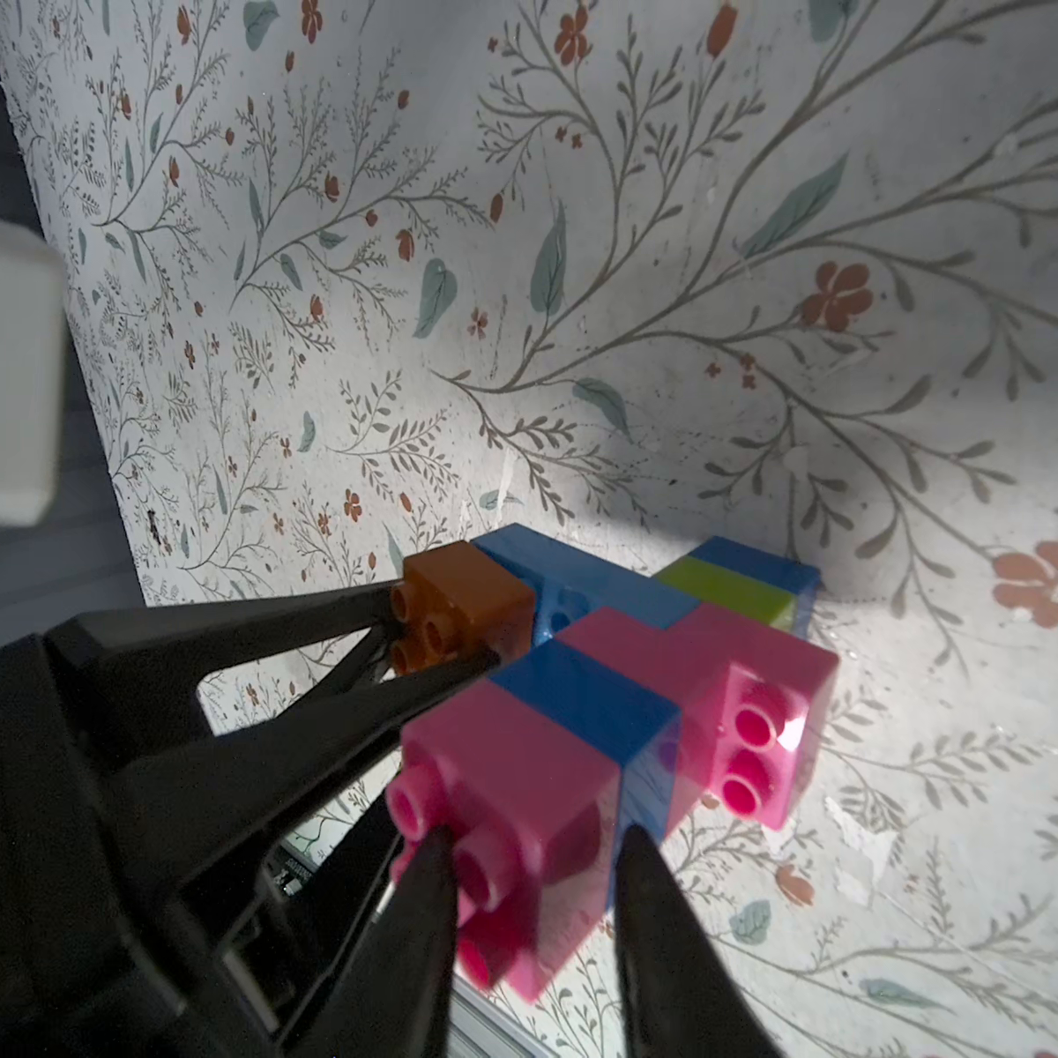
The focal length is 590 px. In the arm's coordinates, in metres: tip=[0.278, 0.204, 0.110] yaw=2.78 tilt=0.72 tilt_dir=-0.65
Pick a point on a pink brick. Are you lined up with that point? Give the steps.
Pink brick: at (502, 778)
Where the gripper would land, going straight down: (549, 855)
Gap right in the picture ≈ -0.005 m
Gap up in the picture ≈ 0.015 m
Picture right, in the arm's axes = (cos(yaw), sin(yaw)) = (cos(2.78), sin(2.78)) = (-0.935, 0.354)
Picture up, in the arm's axes = (-sin(yaw), cos(yaw)) = (-0.354, -0.935)
Move = gap right × picture right + gap up × picture up = -0.005 × (-0.935, 0.354) + 0.015 × (-0.354, -0.935) = (-0.001, -0.016) m
New position = tip + move = (0.278, 0.204) + (-0.001, -0.016) = (0.277, 0.188) m
Length of the move = √((-0.001)² + (-0.016)²) = 0.016 m
Lined up (within 0.02 m)? 0.016 < 0.02, so yes
